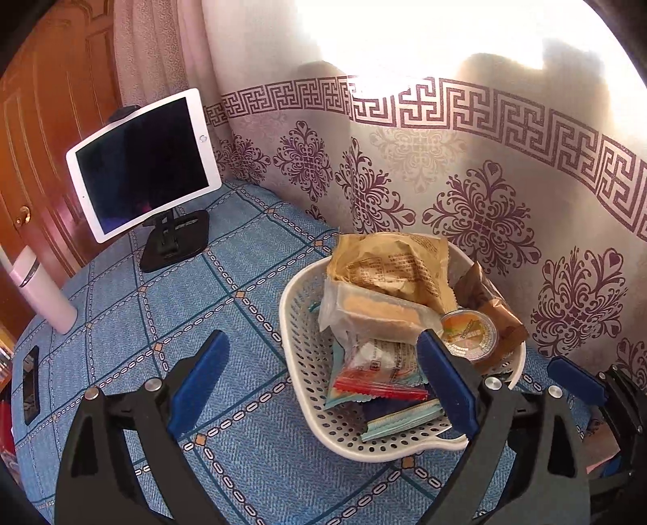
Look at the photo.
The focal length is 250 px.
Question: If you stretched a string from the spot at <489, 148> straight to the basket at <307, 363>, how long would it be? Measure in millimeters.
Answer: Approx. 241 millimeters.

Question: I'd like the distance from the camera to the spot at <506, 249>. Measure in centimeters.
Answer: Approx. 21.1 centimeters.

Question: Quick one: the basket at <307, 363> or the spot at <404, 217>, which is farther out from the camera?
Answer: The spot at <404, 217>.

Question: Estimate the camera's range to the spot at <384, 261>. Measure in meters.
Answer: Approx. 0.168 meters.

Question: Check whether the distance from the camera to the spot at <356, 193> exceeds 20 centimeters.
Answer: Yes.

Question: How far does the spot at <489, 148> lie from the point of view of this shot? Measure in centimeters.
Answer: Approx. 16.8 centimeters.

